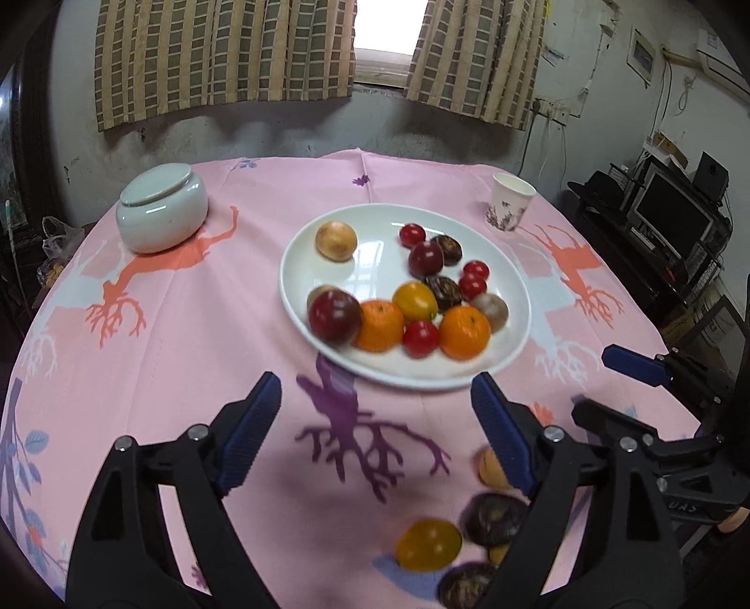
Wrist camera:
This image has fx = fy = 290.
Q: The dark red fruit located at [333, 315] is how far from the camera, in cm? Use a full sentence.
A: In camera coordinates, the dark red fruit located at [333, 315] has a depth of 19.4 centimeters.
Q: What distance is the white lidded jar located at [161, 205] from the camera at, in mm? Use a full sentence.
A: In this image, the depth of the white lidded jar located at [161, 205] is roughly 258 millimeters.
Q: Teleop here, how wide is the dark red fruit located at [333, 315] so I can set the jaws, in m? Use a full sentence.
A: The width across the dark red fruit located at [333, 315] works out to 0.038 meters.
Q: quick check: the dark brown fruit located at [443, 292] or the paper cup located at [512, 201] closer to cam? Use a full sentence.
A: In the depth comparison of the dark brown fruit located at [443, 292] and the paper cup located at [512, 201], the closer one is the dark brown fruit.
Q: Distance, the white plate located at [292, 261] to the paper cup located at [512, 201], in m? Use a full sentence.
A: The distance from the white plate located at [292, 261] to the paper cup located at [512, 201] is 0.310 meters.
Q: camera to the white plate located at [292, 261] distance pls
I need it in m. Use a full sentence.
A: Looking through the camera, the white plate located at [292, 261] is about 0.273 meters away.
